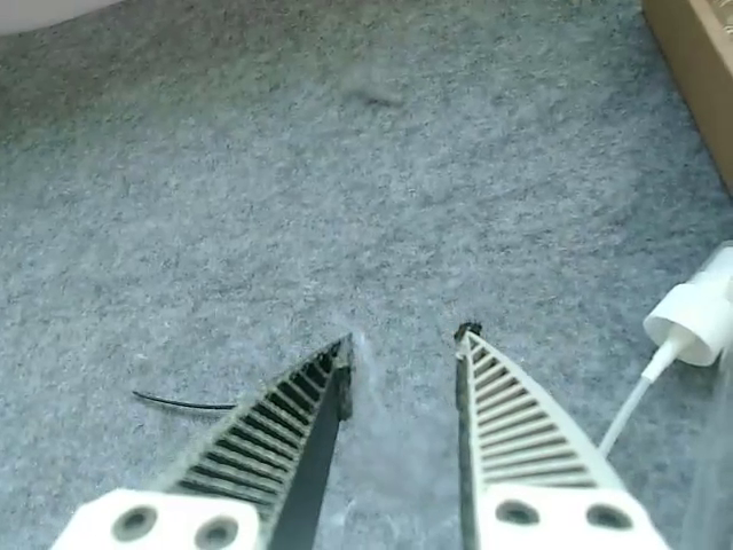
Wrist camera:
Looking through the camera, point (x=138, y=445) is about 23.2 cm away.
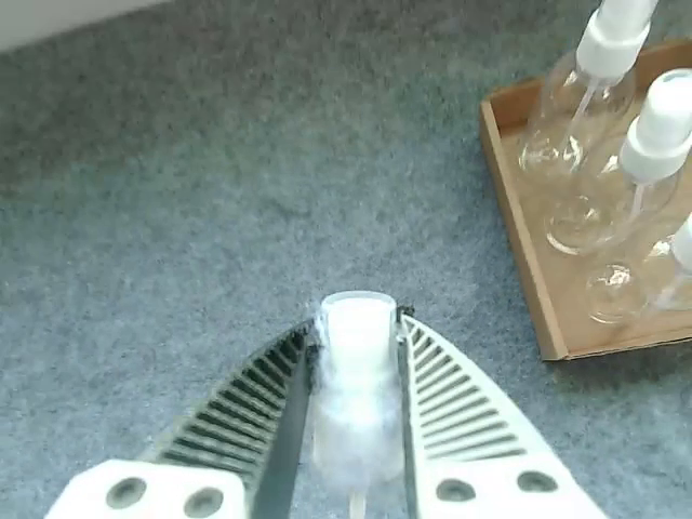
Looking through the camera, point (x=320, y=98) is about 34.8 cm away.
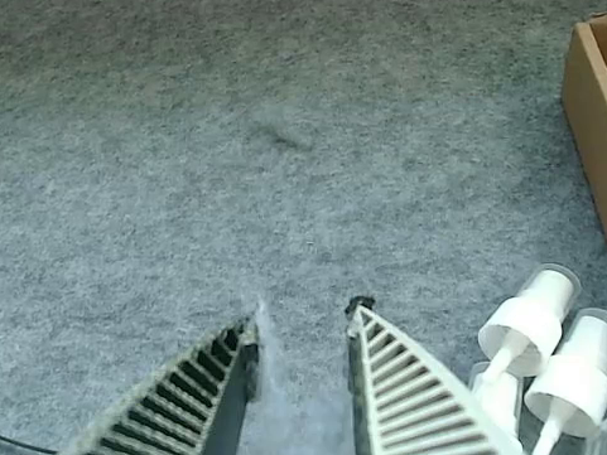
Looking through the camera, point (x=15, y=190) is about 30.5 cm away.
